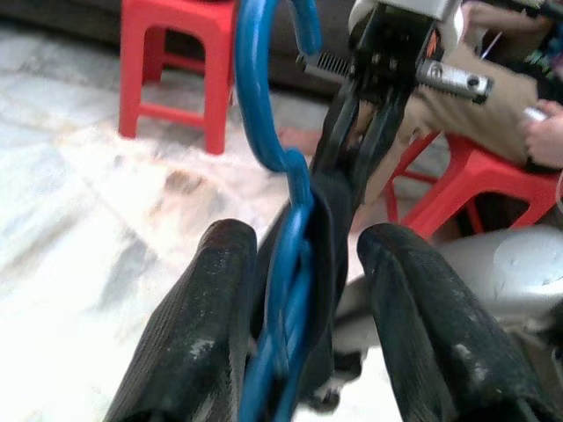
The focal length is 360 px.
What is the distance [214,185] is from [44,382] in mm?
646

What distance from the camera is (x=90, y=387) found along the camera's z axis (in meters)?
0.703

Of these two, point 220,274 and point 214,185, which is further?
point 214,185

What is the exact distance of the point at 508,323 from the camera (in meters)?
0.279

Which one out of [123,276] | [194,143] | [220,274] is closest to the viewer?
[220,274]

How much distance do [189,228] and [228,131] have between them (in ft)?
1.512

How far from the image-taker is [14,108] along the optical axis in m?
1.066

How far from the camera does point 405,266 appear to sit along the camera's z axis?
3.01 inches

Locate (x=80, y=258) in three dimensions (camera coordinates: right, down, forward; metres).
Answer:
(-0.495, 0.110, 0.854)

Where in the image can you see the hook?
[251, 89]

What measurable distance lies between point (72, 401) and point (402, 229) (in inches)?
32.13

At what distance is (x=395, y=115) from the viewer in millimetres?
217

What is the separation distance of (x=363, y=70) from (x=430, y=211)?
0.831 m

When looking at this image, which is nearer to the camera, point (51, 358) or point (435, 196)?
point (51, 358)

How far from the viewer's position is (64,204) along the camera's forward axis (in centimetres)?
92.5

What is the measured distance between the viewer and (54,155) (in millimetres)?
1004

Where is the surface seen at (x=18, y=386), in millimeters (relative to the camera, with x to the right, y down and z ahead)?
(-505, 328, 673)

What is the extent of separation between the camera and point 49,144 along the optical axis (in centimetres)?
102.3
